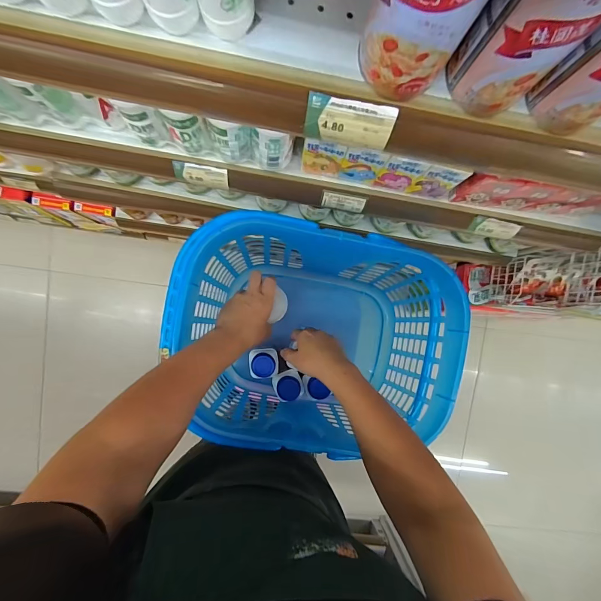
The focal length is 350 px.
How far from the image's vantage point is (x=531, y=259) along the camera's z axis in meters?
0.742

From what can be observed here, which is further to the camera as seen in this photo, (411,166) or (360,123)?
(411,166)

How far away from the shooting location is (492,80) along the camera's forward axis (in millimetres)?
260

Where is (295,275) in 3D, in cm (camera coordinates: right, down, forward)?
(-1.0, -4.3, 68.4)

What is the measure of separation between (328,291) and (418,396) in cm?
28.4

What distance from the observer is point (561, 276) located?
2.601 ft

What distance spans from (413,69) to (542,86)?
10.8cm

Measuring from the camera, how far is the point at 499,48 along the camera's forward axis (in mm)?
240

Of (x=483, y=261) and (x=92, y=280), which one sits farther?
(x=92, y=280)

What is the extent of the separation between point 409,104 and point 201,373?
32.9 centimetres

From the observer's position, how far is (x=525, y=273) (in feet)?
2.512

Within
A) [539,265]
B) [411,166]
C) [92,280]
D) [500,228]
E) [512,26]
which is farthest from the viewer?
[92,280]

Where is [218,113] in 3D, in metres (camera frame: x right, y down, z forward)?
(-0.072, -0.159, 0.326)

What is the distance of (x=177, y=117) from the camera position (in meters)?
0.390

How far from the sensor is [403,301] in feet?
2.223

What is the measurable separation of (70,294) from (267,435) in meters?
1.126

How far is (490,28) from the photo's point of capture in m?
0.240

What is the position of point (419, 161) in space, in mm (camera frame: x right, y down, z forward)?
(132, -150, 406)

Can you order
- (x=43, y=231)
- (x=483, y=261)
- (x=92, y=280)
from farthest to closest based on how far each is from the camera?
(x=92, y=280) → (x=43, y=231) → (x=483, y=261)

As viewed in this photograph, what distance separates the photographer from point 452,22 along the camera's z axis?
222 mm

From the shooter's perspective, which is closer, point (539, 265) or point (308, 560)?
point (308, 560)

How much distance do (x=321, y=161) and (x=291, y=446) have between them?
0.375 m

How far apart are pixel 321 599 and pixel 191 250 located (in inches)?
15.33
